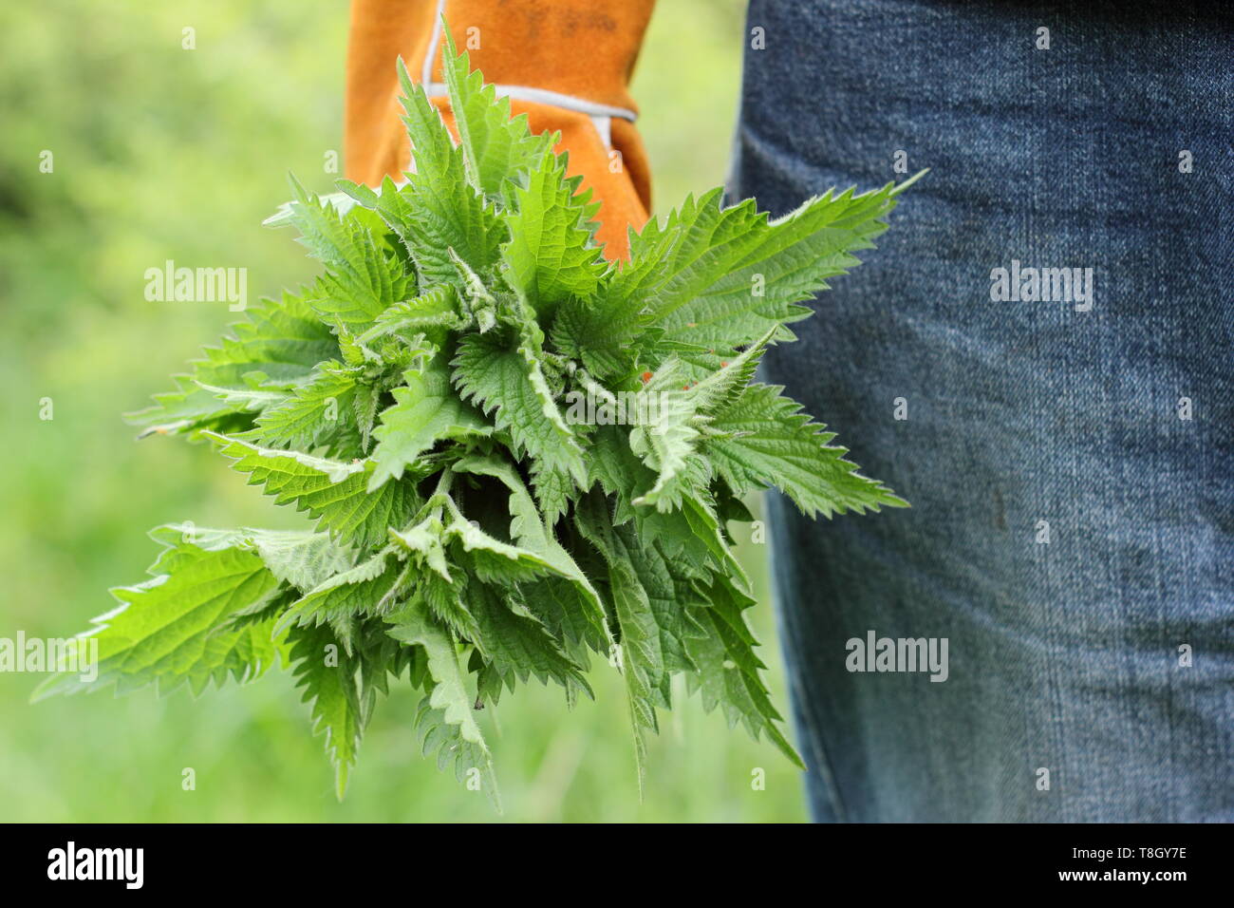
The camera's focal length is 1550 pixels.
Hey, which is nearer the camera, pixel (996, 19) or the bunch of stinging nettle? The bunch of stinging nettle is nearer.
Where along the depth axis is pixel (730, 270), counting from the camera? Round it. 46 centimetres or so.
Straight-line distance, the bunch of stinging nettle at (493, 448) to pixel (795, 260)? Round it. I get 11 centimetres.
